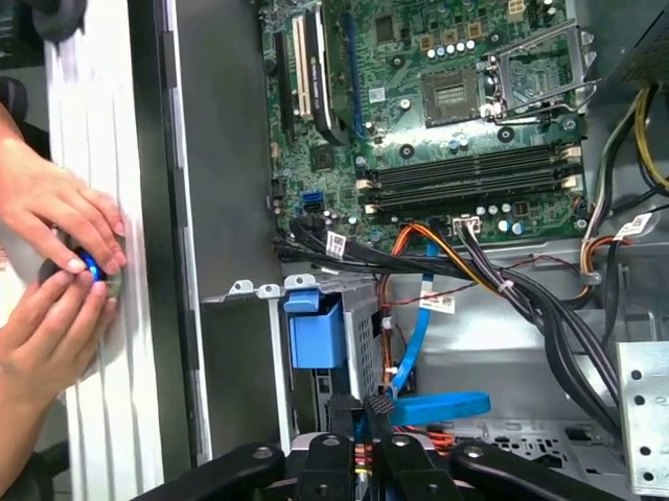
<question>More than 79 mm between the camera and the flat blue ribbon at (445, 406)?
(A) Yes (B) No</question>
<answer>(A) Yes</answer>
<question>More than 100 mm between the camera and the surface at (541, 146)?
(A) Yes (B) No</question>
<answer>(A) Yes</answer>
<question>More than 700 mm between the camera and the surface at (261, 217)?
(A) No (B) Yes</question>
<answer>(A) No</answer>
